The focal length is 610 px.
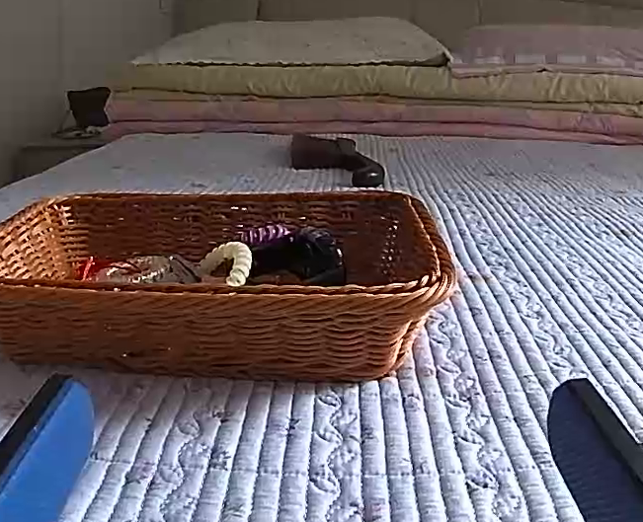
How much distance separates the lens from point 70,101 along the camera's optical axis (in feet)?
6.53

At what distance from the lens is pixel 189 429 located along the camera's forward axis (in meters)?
0.27

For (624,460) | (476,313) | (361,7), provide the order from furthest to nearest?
(361,7) > (476,313) > (624,460)

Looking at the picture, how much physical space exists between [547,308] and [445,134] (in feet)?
2.83

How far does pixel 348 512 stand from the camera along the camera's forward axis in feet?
0.73

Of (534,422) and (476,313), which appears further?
(476,313)

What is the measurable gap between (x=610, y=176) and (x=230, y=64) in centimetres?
80.0

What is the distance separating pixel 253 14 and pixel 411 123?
780mm

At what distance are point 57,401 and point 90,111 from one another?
82.19 inches

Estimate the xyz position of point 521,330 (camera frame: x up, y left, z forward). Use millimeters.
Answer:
(-45, -125, 369)

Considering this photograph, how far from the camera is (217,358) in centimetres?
31.4

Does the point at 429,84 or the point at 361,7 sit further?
the point at 361,7

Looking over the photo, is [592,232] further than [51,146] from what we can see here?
No

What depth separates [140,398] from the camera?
0.30 m

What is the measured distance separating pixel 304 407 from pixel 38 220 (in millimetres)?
250

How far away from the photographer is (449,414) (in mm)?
288

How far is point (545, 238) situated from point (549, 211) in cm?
11.0

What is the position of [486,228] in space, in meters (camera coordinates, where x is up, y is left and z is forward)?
(0.030, -0.160, 0.577)

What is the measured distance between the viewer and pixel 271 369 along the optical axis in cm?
31.7

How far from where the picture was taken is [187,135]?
3.964 ft

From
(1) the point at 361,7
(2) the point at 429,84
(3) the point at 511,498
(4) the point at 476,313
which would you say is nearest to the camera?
(3) the point at 511,498

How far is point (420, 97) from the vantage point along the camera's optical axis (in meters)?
1.21

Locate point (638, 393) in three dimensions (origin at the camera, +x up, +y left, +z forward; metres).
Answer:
(-0.073, -0.169, 0.289)
